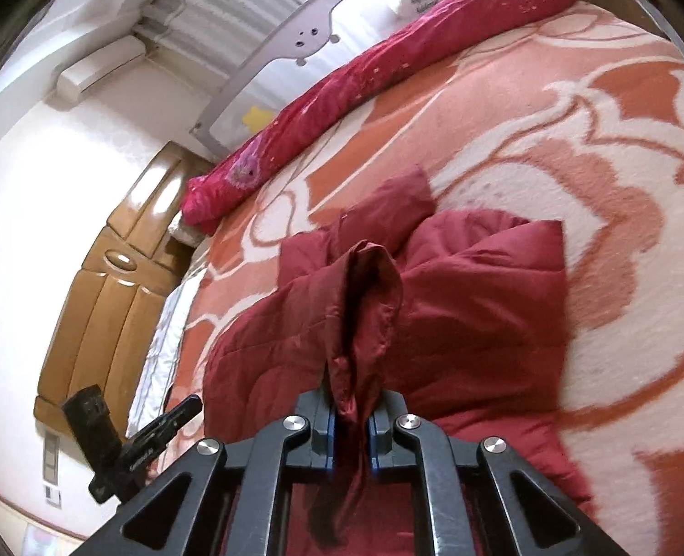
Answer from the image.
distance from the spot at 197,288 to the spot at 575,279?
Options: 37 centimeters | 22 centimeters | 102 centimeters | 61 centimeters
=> 102 centimeters
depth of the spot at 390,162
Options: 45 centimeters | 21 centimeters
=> 45 centimeters
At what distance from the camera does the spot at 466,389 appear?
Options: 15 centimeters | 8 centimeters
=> 15 centimeters
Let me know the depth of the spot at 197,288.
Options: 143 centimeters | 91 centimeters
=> 91 centimeters
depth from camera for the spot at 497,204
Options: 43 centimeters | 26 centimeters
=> 26 centimeters
